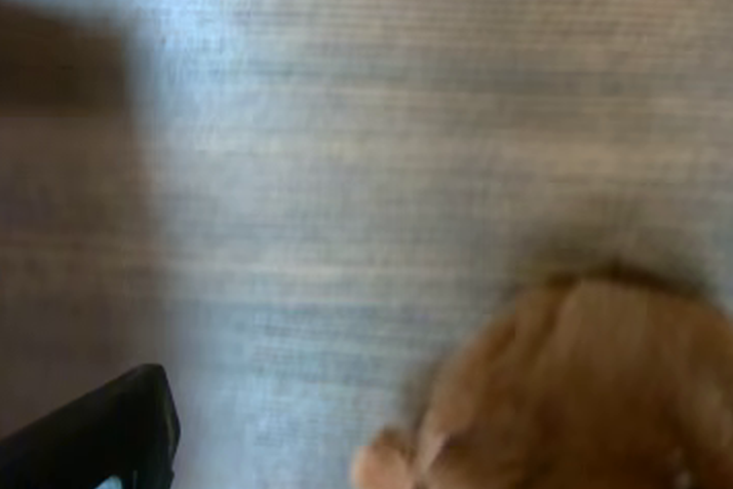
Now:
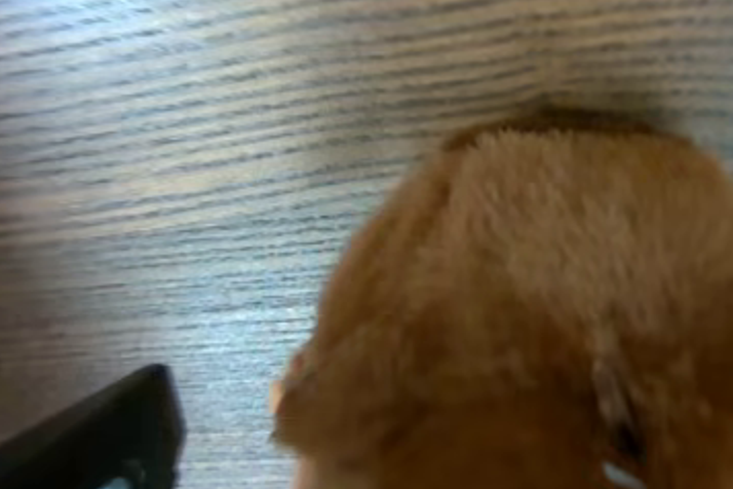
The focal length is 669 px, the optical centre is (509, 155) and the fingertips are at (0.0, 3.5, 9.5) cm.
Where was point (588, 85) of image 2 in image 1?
[651, 254]
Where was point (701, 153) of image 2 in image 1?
[731, 320]
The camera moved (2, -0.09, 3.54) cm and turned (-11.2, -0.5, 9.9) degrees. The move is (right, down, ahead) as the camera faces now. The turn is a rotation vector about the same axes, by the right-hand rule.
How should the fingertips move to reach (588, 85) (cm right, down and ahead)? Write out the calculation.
In image 1: (651, 254)
Lens distortion: small
Corrected for the turn = (651, 254) rotated by (11.2, 0.5, -9.9) degrees = (660, 97)
Shift in x = 660 − 588 = 72 px
Pixels from centre = 660 − 509 = 151 px
Depth = (focal length × move right − pixels from centre × move ahead) / shift = (669 × 2 − 151 × 3.54) / 72 = (1338 − 534.54) / 72 = 803.46 / 72 = 11.2 cm
Right of the camera = (x − centre x) × depth / focal length = (588 − 509) × 11.2 / 669 = 1.3 cm
Down from the camera = (y − centre y) × depth / focal length = (85 − 155) × 11.2 / 669 = -1.2 cm
From the fingertips = (right, down, depth) − fingertips = (1.3, -1.2, 11.2) − (0.0, 3.5, 9.5) = (1.3, -4.7, 1.7) cm
If I closed now, would that point be between the fingertips? no
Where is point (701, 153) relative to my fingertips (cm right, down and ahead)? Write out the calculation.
In image 1: (731, 320)
Lens distortion: small
Corrected for the turn = (731, 320) rotated by (11.2, 0.5, -9.9) degrees = (746, 147)
Shift in x = 746 − 701 = 45 px
Pixels from centre = 746 − 509 = 237 px
Depth = (focal length × move right − pixels from centre × move ahead) / shift = (669 × 2 − 237 × 3.54) / 45 = (1338 − 838.98) / 45 = 499.02 / 45 = 11.1 cm
Right of the camera = (x − centre x) × depth / focal length = (701 − 509) × 11.1 / 669 = 3.2 cm
Down from the camera = (y − centre y) × depth / focal length = (153 − 155) × 11.1 / 669 = 0.0 cm
From the fingertips = (right, down, depth) − fingertips = (3.2, 0.0, 11.1) − (0.0, 3.5, 9.5) = (3.2, -3.5, 1.6) cm
If I closed now, would that point be between the fingertips? no
